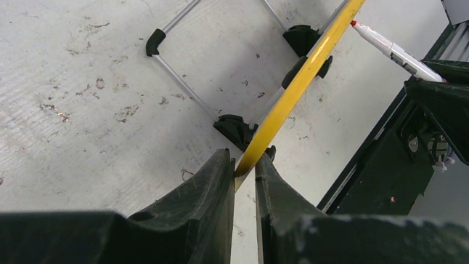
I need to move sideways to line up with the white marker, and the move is 11.7 cm to the right.
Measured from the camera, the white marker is 21.3 cm away.
